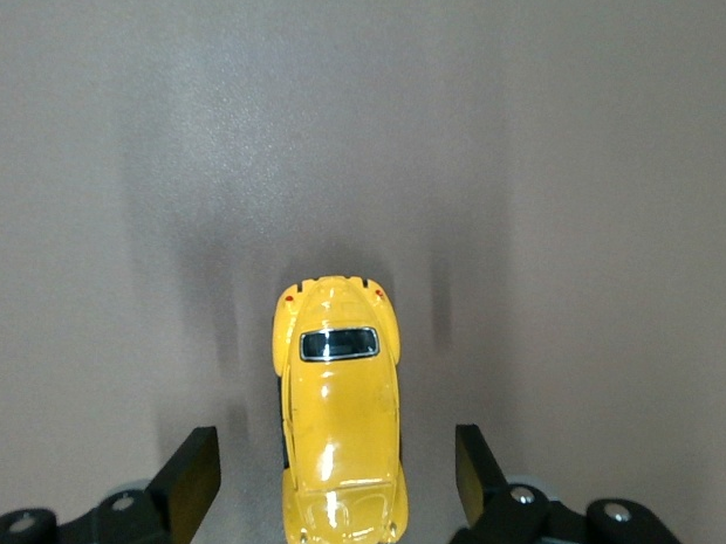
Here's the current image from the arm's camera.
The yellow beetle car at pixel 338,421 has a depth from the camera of 15.8 cm.
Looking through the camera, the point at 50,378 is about 17.5 cm away.
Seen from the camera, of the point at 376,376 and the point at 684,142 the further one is the point at 684,142.
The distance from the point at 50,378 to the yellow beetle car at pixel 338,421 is 11.4 cm.
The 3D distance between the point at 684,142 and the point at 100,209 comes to 24.7 cm.
